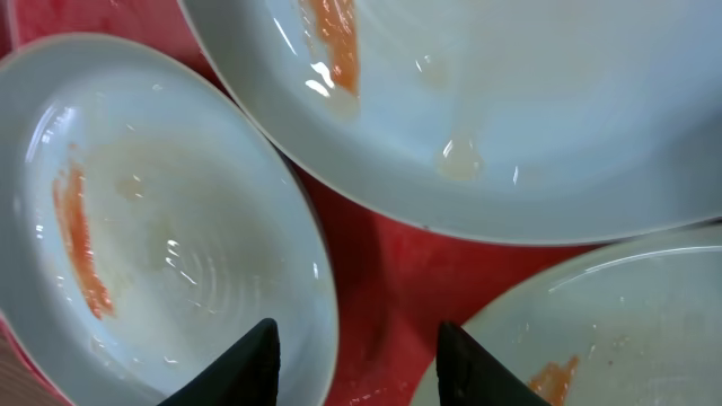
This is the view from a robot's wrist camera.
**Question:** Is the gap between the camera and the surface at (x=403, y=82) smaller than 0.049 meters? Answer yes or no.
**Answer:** No.

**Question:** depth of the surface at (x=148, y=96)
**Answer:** Around 14.1 centimeters.

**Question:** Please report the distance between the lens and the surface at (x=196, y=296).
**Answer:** Around 16.6 centimeters.

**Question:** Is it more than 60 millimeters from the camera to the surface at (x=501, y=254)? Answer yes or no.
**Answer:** Yes.

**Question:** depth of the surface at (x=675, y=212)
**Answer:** Around 8.9 centimeters.

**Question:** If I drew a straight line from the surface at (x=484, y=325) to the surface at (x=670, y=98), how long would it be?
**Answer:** Around 8.0 centimeters.

